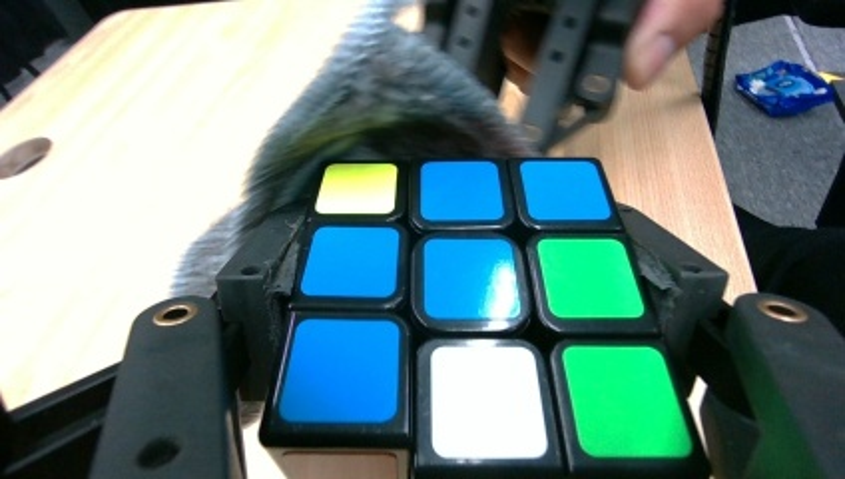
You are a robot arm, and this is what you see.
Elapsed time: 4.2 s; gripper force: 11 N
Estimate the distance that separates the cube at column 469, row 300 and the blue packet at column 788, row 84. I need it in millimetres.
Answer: 1490
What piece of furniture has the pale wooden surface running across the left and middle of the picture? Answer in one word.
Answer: Table
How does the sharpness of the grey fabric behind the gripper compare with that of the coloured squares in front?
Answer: The grey fabric is blurry, while the coloured squares look fairly sharp.
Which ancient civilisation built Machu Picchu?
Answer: Machu Picchu was built by the Inca civilisation.
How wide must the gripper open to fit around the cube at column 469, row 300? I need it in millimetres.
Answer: 19
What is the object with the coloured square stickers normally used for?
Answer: It is normally used as a puzzle, solved by turning its sides until each face is a single colour.
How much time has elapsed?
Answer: The elapsed time is 4.2 s.
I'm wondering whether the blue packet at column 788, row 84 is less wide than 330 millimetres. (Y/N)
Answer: Y
